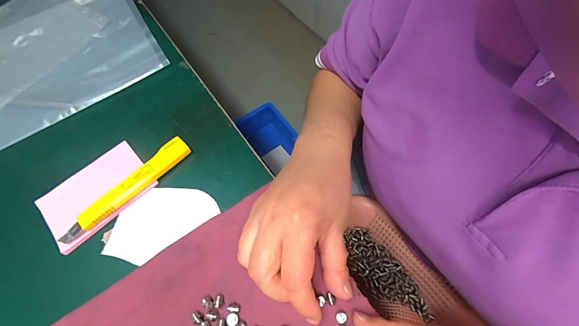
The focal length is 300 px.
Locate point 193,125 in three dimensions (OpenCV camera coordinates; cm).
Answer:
(-10.1, -3.9, 31.2)

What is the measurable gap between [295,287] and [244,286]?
0.063 metres

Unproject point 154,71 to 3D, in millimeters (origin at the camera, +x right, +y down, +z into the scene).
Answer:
(-155, -105, 342)

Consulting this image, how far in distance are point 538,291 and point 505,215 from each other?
0.054m

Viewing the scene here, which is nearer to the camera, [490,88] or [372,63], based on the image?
[490,88]

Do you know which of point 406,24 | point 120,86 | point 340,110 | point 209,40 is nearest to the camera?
point 406,24

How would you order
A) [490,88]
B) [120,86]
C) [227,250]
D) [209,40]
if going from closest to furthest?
[490,88], [227,250], [120,86], [209,40]

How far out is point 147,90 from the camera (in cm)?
33.6

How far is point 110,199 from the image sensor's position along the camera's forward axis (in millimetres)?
265

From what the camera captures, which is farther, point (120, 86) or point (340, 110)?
point (120, 86)

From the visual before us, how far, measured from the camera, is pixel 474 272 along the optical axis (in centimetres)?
22.8

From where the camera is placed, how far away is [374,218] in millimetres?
440

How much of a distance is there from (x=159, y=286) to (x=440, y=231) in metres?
0.232

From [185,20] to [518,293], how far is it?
1.955m

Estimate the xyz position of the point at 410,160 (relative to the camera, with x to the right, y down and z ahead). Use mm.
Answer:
(101, -2, 247)

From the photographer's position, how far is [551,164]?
0.584 ft

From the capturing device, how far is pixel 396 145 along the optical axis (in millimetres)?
256

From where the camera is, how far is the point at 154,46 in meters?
0.362

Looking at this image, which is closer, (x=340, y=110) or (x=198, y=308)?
(x=198, y=308)

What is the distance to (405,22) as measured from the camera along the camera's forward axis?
0.221 metres

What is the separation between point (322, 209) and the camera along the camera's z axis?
0.692 feet

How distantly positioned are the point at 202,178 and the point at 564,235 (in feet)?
0.888

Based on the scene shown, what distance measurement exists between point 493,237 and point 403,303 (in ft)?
0.779
